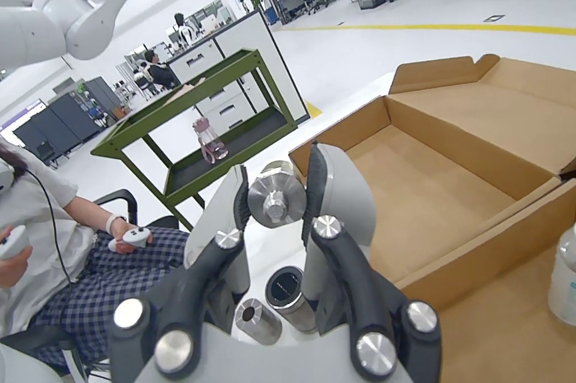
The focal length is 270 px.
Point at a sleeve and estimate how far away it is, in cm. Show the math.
Pixel: (63, 191)
Edges: (21, 148), (72, 200)
Size in the image = √((72 - 21)² + (200 - 148)²) = 73 px
True size ≈ 19.0 cm
Distance = focal length · true size / size in the image = 270 · 19.0 / 73 = 70.3 cm
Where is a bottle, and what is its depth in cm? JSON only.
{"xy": [214, 150], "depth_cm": 125.3}
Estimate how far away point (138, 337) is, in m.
0.064
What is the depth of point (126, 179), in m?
3.135
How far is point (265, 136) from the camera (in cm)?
121.2
